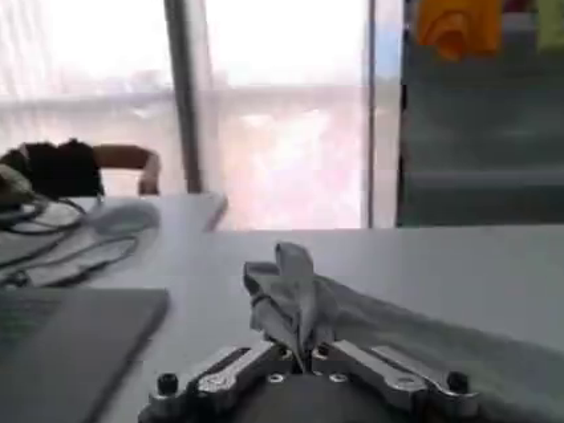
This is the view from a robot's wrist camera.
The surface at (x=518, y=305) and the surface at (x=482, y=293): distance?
Somewhere around 33 mm.
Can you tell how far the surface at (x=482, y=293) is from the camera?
That's 428 mm.
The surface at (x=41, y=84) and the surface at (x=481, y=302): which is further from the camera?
My answer is the surface at (x=41, y=84).
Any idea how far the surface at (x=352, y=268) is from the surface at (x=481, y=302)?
The distance is about 138 mm.
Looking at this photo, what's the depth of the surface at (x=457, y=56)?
It's 1036 mm away.
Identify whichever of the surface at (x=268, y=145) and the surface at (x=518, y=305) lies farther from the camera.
The more distant is the surface at (x=268, y=145).
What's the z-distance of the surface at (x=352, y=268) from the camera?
Depth: 495 mm.
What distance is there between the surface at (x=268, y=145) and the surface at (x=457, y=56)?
Somewhere around 856 mm.
